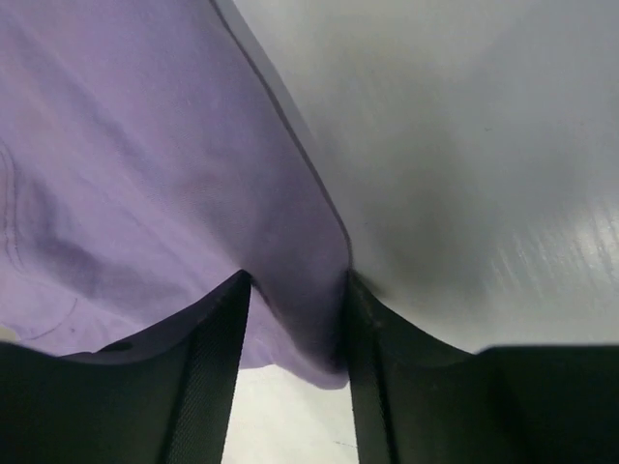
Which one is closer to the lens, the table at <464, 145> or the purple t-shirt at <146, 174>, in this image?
the table
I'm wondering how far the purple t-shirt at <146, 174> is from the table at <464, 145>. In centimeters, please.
11.9 cm
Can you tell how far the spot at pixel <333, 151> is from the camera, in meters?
0.124 m
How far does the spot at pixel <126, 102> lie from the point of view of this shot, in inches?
5.6 in
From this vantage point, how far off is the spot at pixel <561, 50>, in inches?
3.3 in
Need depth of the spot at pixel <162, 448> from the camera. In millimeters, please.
67 mm
